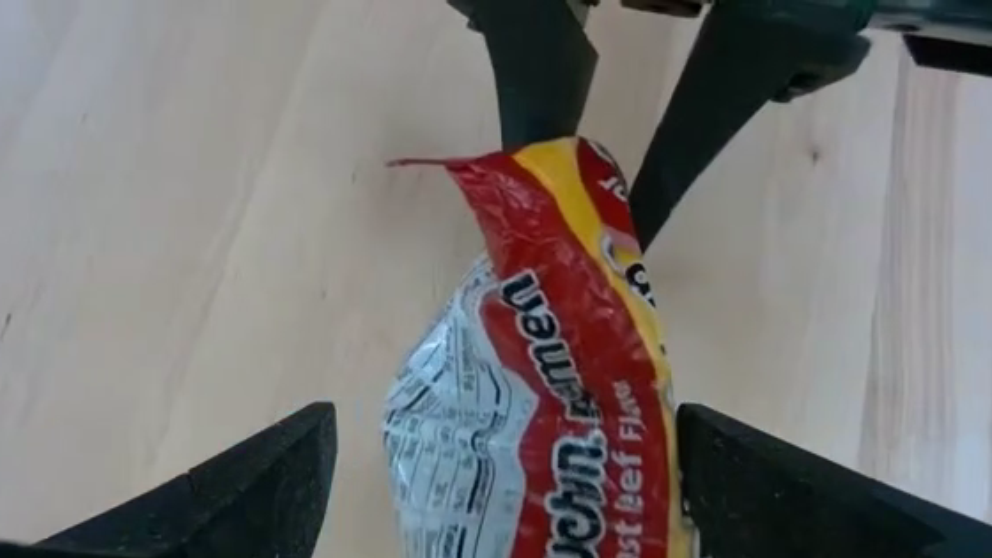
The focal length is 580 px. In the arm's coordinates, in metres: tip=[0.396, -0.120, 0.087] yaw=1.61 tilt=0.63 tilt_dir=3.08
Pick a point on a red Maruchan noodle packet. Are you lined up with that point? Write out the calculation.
Red Maruchan noodle packet: pixel (548, 532)
Spot straight below the gripper: (502, 424)
Error right in the picture: about 0.007 m
Error up in the picture: about -0.019 m
Picture right, in the arm's axes = (cos(yaw), sin(yaw)) = (cos(1.61), sin(1.61)) = (-0.039, 0.999)
Picture up, in the arm's axes = (-sin(yaw), cos(yaw)) = (-0.999, -0.039)
Move = error right * picture right + error up * picture up = 0.007 * (-0.039, 0.999) + (-0.019) * (-0.999, -0.039) = (0.019, 0.008) m
Target = tip + move = (0.396, -0.120) + (0.019, 0.008) = (0.415, -0.112) m
Distance to move = sqrt(0.019^2 + 0.008^2) = 0.021 m
Lined up (within 0.02 m)? 0.021 >= 0.02, so no
